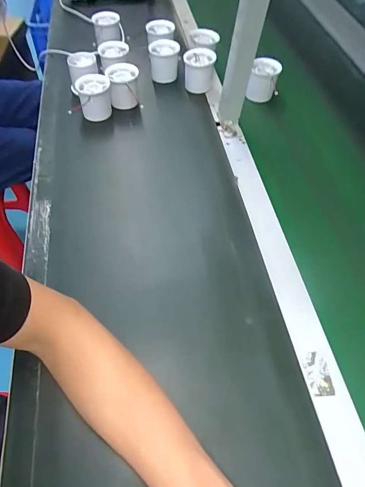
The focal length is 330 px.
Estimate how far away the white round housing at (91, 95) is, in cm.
56.4
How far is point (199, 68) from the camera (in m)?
0.59
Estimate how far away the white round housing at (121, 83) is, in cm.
57.9
